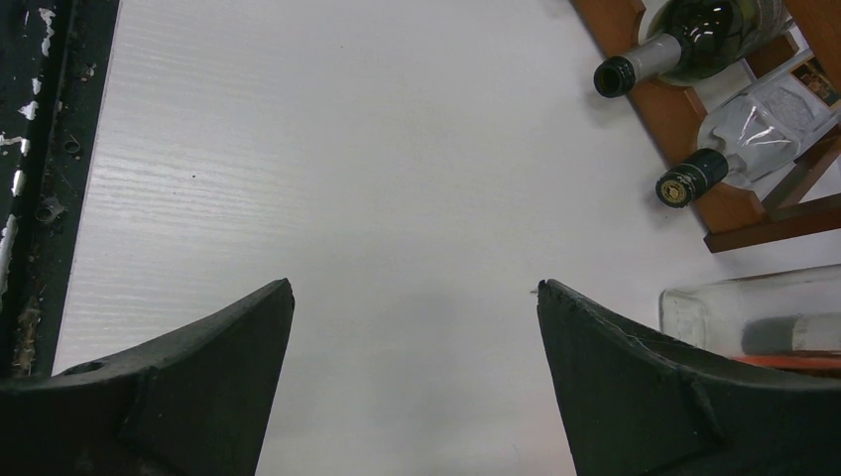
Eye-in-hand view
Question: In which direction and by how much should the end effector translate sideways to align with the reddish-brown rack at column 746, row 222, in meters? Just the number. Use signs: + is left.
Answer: -0.261

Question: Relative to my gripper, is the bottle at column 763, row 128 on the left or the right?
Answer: right

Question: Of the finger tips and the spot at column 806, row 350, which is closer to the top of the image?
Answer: The finger tips

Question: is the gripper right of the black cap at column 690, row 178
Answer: No

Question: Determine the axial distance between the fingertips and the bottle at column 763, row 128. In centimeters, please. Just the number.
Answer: 18.4

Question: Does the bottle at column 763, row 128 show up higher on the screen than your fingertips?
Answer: Yes

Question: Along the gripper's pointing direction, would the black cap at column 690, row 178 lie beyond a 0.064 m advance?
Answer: Yes

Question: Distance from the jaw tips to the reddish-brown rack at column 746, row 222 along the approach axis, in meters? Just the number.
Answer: 0.142

